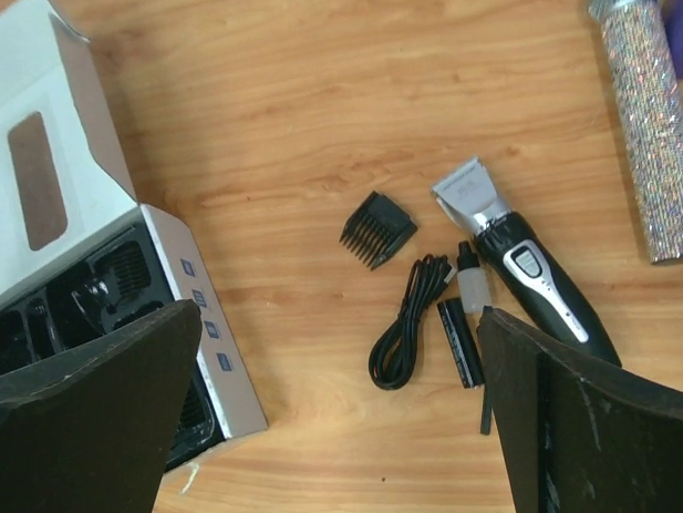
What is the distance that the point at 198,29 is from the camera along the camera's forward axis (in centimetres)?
50.4

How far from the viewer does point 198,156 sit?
469 millimetres

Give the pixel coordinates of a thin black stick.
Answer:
(485, 401)

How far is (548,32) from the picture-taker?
386 millimetres

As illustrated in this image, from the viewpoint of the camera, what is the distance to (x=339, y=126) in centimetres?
42.8

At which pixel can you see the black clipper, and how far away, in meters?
(539, 264), 0.314 meters

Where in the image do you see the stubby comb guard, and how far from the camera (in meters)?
(380,227), 0.384 meters

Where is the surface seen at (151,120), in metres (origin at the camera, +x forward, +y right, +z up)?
(0.498, -0.198, 0.142)

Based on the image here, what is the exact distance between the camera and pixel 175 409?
0.132m

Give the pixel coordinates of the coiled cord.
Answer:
(404, 326)

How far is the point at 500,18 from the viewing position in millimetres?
402

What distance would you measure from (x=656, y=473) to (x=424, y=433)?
312 millimetres

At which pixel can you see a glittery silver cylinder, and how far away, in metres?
(659, 137), 0.306 metres

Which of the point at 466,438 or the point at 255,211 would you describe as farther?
the point at 255,211

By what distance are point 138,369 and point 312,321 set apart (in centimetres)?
29.0

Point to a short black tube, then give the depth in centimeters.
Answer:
(458,341), 34.3 centimeters

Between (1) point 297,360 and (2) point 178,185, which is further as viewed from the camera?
(2) point 178,185

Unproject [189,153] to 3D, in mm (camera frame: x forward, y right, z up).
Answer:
(473, -150, 102)

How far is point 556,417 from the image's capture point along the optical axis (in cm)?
9.0

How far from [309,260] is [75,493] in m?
0.327

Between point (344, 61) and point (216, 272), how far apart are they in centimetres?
22.8

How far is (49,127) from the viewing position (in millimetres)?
464

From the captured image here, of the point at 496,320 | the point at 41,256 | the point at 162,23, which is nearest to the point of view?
the point at 496,320
